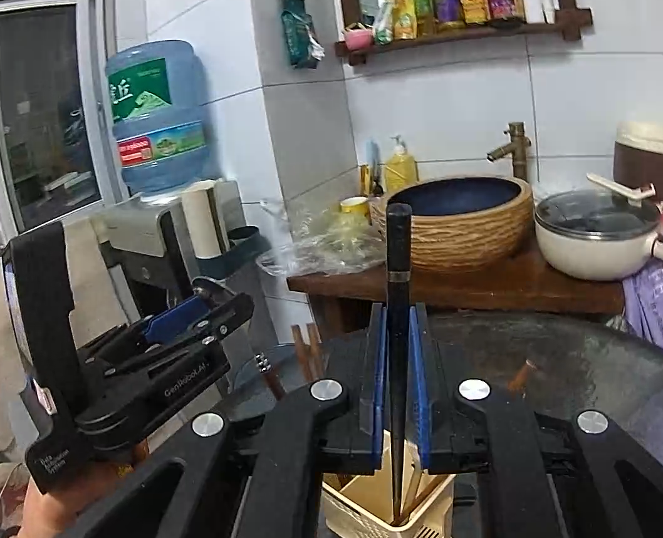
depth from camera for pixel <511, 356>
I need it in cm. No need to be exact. About 55cm
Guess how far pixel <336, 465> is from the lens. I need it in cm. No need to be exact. About 7cm
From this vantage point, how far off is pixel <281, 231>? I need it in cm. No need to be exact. About 103cm
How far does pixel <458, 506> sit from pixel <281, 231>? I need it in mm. About 818mm
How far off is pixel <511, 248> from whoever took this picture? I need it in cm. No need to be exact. About 80cm
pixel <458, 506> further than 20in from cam No
